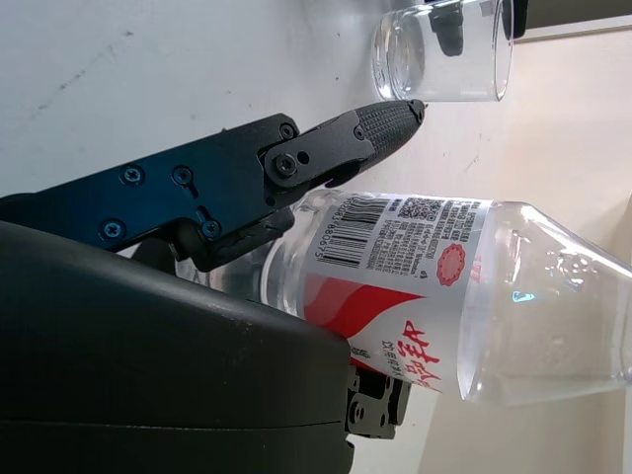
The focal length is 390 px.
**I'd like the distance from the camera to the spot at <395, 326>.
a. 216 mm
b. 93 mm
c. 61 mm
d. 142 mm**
b

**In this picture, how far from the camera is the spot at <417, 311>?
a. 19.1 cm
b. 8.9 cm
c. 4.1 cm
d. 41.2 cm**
b

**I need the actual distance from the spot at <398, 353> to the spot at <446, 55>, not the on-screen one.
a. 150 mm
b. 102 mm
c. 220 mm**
c

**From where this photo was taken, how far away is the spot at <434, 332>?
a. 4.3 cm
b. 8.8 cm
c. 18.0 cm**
b

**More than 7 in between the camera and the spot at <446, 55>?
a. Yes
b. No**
a

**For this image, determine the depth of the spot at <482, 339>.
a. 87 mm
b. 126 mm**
a

